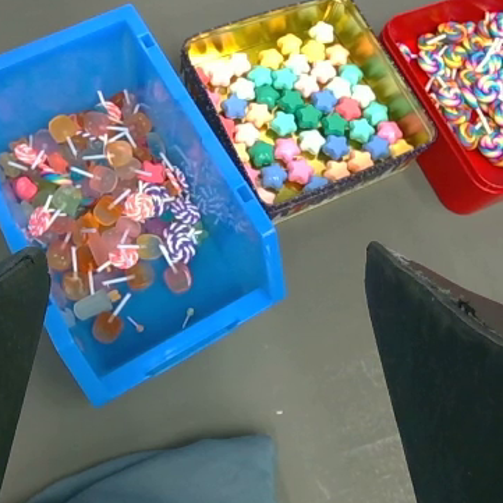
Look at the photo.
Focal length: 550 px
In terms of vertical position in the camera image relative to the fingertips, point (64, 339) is further down.
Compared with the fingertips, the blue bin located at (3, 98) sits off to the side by 0.15 m to the left.
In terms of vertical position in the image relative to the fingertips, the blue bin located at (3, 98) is further up.
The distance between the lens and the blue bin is 0.40 m.
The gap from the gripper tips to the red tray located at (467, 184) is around 0.37 m.
